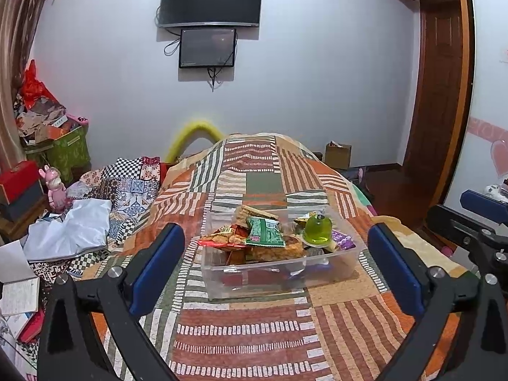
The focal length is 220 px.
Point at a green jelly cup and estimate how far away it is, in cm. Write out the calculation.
Pixel: (317, 227)
Edges: (304, 227), (331, 232)
Span in the image = √((331 - 304)² + (232 - 227)²) = 27 px
True span ≈ 4.5 cm
Distance = focal length · true span / span in the image = 220 · 4.5 / 27 = 36.7 cm
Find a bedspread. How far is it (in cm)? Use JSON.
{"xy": [248, 337], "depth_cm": 23.0}
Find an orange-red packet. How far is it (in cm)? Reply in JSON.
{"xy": [218, 239], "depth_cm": 32.1}
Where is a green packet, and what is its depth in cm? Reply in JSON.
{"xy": [263, 231], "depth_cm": 32.7}
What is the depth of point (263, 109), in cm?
172.0
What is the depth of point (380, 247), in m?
0.090
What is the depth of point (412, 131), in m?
2.112
